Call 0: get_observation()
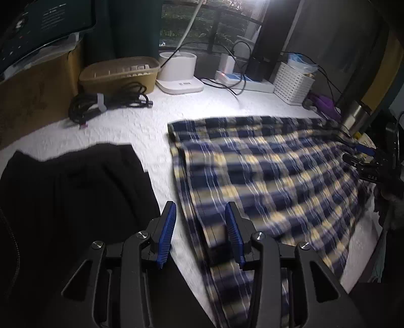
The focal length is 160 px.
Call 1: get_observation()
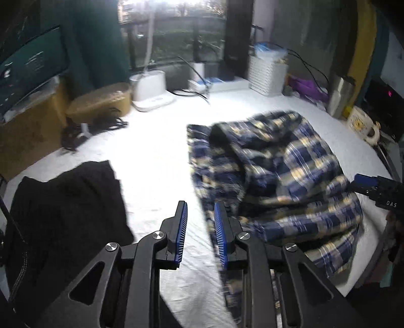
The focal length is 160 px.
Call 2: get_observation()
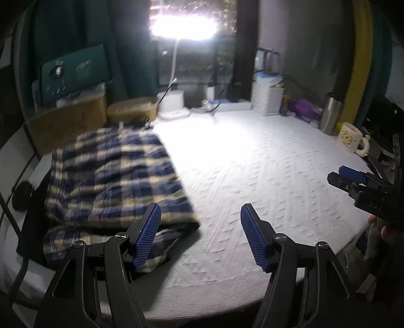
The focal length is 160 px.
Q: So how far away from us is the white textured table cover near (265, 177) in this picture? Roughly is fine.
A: About 290 mm
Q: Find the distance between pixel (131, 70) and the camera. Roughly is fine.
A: About 398 mm
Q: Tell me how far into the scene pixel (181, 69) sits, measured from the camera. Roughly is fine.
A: About 488 mm
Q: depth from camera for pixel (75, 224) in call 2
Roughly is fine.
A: About 150 mm
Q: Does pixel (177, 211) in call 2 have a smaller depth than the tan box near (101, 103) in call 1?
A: Yes
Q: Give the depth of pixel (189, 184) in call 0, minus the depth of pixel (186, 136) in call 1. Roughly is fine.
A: -108 mm
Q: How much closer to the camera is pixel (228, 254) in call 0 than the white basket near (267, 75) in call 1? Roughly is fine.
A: 251 mm
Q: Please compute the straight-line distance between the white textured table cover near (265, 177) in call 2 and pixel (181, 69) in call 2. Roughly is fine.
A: About 473 mm
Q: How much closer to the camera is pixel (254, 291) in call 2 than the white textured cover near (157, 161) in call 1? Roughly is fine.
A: 85 mm
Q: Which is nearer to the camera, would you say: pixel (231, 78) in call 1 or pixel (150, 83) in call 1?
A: Pixel (150, 83) in call 1
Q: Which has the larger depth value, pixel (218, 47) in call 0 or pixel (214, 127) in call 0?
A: Pixel (218, 47) in call 0
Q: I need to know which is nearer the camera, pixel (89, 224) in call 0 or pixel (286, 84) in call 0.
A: Pixel (89, 224) in call 0
